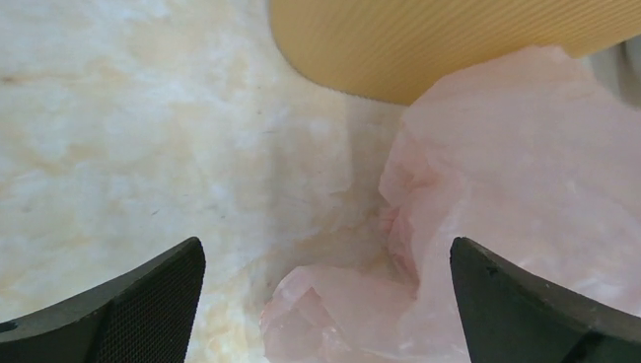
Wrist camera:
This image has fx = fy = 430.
[request] Which is closer to the camera if you compare pixel [163, 257] and pixel [261, 347]?
1: pixel [163, 257] 2: pixel [261, 347]
[reply] 1
[request] Q: distance between pixel [251, 80] and pixel [163, 257]?
1: 37.3 inches 2: 17.8 inches 3: 4.1 inches 4: 8.5 inches
[reply] 4
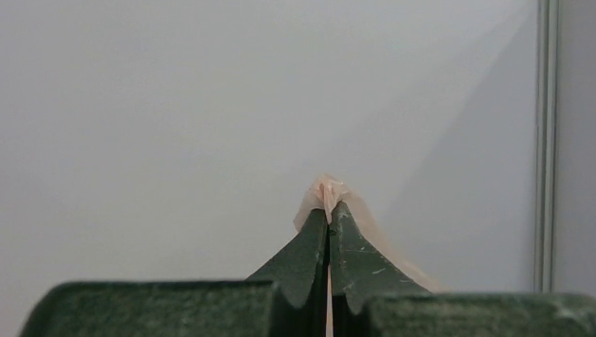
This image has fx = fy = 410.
[request] Which is closer to the camera if you compare pixel [514, 203] and pixel [41, 7]?
1: pixel [514, 203] 2: pixel [41, 7]
[reply] 2
[request] Q: distance between pixel [220, 152] and pixel [536, 231]?
1: 18.9 inches 2: 12.9 inches 3: 27.8 inches
[reply] 3
